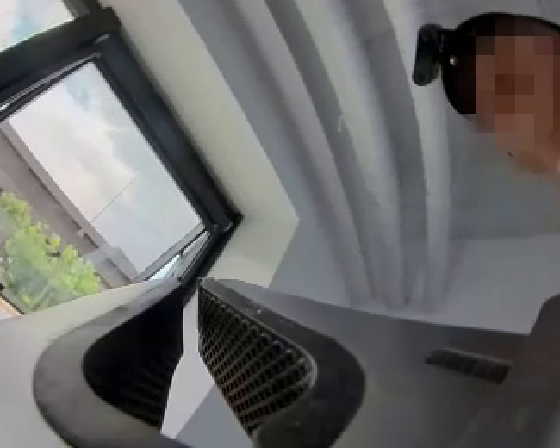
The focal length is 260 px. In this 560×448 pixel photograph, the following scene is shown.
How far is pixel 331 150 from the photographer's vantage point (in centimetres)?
101.2

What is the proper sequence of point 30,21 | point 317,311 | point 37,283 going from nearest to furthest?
point 317,311, point 30,21, point 37,283

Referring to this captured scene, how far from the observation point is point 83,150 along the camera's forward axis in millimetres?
664

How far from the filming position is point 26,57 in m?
0.340

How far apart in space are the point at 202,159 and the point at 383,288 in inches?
50.57

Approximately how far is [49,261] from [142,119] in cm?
60.7

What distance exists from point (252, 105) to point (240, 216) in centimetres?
50.8

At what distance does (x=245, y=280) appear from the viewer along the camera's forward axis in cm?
88.1

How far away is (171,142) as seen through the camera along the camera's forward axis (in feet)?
2.632

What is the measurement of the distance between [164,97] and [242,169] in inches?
15.00

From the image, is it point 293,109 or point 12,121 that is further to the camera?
point 293,109

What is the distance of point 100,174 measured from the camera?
736 millimetres

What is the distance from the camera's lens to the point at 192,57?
1.970 ft

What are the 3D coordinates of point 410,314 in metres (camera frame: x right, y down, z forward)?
(0.793, 0.552, 1.627)

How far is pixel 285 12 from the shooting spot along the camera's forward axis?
0.646 m

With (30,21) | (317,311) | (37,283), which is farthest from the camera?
(37,283)

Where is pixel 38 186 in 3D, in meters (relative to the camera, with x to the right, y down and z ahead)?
(-0.764, -0.079, 0.601)

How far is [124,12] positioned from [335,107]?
0.767m

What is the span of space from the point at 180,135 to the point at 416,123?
81.0cm

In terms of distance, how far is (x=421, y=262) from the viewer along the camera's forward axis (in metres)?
1.370

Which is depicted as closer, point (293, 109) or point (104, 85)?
point (104, 85)

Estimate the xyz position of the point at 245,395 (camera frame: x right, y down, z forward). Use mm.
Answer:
(-9, 64, 95)

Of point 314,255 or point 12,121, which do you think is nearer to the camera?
point 12,121
